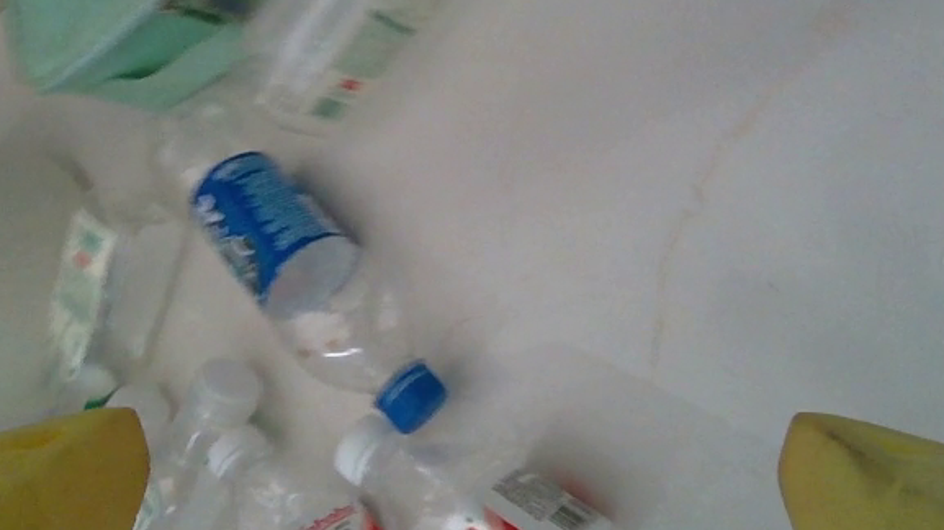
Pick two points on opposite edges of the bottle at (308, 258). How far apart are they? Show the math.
True span ≈ 5.3 cm
Opposite edges: (257, 299), (342, 232)
Span in pixels = √((342 - 257)² + (299 - 232)²) = 108 px
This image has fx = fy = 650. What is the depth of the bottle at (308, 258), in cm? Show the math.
Depth = focal length × true span / span in pixels = 650 × 5.3 / 108 = 31.9 cm
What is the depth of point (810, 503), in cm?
8.7
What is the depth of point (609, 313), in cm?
28.2
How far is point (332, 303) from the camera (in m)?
0.310
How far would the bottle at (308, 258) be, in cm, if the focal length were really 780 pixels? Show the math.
Depth = focal length × true span / span in pixels = 780 × 5.3 / 108 = 38.3 cm
